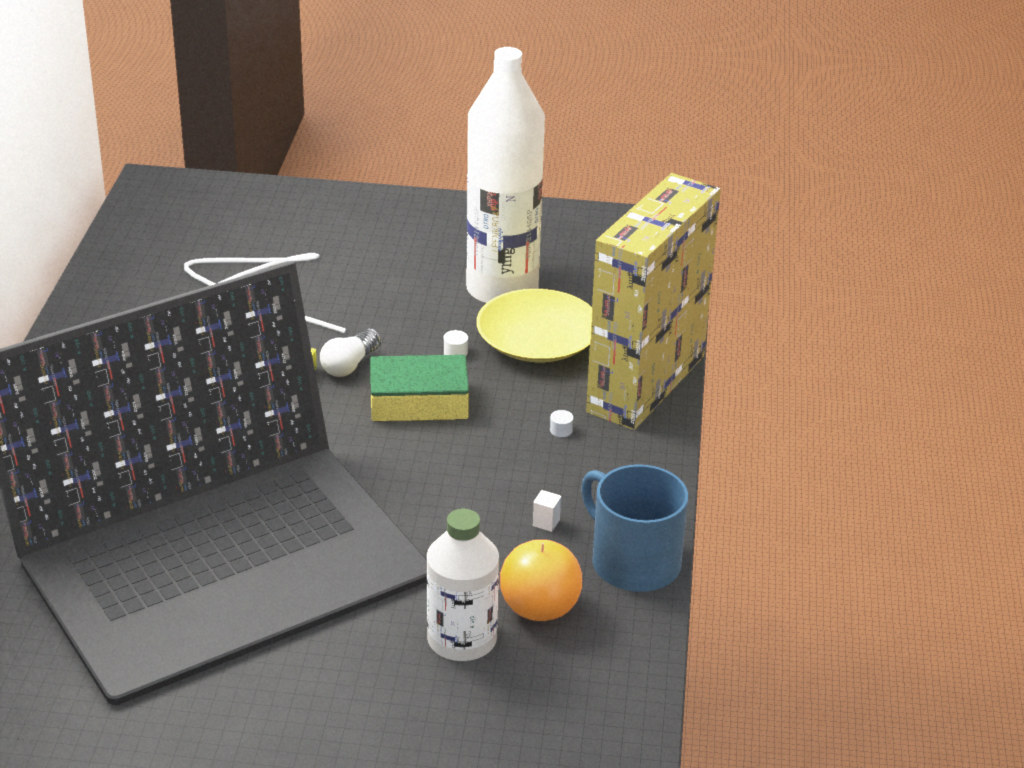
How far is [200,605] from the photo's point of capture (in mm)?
1831

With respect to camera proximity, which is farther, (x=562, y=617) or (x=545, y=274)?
(x=545, y=274)

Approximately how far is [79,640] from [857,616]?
1661 mm

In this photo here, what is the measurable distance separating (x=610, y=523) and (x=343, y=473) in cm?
31.6

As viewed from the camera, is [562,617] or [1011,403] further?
[1011,403]

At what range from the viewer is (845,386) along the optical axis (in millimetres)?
3648

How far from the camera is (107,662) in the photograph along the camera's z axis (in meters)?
1.766

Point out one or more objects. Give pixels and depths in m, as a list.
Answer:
- bulb (348, 352): 2.136 m

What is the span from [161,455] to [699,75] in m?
3.003

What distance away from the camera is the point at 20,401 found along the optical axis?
1.839 m

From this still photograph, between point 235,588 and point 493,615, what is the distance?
26.1 cm

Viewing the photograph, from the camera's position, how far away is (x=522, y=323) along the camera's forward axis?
2.250 metres

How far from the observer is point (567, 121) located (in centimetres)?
448.9

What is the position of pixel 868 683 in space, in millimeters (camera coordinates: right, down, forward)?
(563, 473, 3000)

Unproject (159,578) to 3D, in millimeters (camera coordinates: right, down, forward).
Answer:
(-345, 190, 1860)

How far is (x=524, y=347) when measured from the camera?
7.250 ft

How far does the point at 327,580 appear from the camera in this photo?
1.864 m

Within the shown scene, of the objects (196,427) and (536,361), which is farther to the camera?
(536,361)
